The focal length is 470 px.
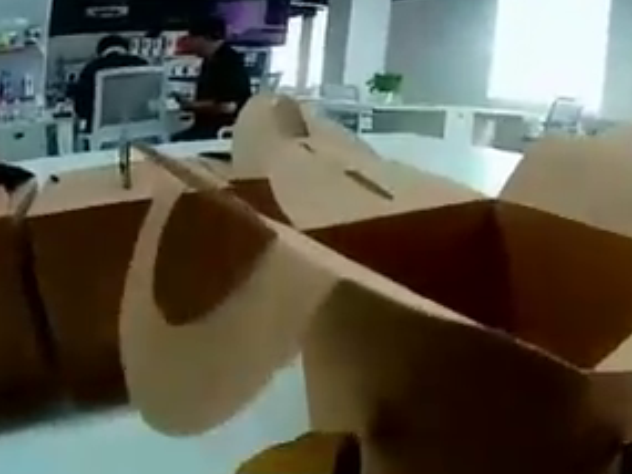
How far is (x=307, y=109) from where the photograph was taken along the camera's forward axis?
0.283 m

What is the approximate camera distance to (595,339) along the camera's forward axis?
0.153 metres

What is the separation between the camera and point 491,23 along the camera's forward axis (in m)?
4.554

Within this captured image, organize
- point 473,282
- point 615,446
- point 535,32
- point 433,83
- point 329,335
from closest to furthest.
point 615,446, point 329,335, point 473,282, point 535,32, point 433,83

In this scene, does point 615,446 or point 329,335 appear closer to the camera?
point 615,446

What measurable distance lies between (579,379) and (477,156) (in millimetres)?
920

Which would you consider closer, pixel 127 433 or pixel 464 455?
pixel 464 455

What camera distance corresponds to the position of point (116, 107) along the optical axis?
7.779 ft

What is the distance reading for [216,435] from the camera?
173 millimetres

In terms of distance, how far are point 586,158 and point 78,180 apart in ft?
0.774

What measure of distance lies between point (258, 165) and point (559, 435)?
0.187 m

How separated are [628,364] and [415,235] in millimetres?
109

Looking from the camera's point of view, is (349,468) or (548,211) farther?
(548,211)

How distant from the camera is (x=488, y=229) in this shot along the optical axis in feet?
0.614

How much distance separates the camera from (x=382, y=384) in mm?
112

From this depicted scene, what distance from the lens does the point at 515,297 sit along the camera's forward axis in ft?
0.605

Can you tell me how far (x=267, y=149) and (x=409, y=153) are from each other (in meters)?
0.706

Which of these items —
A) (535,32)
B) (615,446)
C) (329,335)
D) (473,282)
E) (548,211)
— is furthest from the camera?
(535,32)

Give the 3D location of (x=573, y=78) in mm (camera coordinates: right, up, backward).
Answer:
(2461, 1617, -3934)

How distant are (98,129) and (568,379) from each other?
2.685 meters

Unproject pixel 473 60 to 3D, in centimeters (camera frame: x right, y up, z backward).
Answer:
(168.1, 201.1, -480.1)

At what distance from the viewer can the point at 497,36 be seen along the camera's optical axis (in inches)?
178.97

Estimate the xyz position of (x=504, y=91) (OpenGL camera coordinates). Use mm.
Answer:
(1961, 1590, -4568)
